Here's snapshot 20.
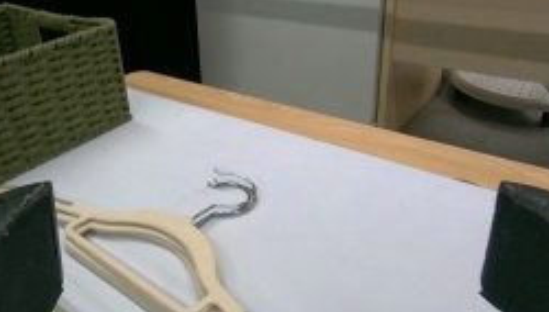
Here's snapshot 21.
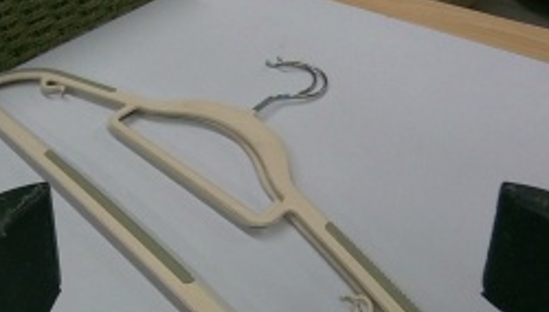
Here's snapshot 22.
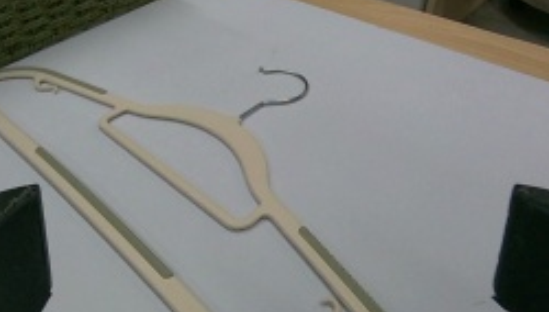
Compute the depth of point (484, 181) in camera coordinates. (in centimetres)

31cm

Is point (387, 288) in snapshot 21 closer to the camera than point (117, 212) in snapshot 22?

yes

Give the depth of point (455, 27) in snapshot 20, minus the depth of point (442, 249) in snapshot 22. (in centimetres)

115cm

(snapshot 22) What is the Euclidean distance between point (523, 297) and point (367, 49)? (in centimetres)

36cm

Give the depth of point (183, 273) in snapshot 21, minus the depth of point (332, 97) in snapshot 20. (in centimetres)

-147cm

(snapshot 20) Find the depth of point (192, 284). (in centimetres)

34cm

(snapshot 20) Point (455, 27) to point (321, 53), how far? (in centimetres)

42cm

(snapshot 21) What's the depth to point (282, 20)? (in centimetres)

45cm

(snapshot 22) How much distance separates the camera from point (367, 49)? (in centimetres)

43cm

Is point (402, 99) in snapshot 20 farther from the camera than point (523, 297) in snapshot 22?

yes

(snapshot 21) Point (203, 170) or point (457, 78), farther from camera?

point (457, 78)

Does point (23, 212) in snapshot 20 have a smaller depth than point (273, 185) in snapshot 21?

yes

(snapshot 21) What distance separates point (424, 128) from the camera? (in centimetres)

33cm

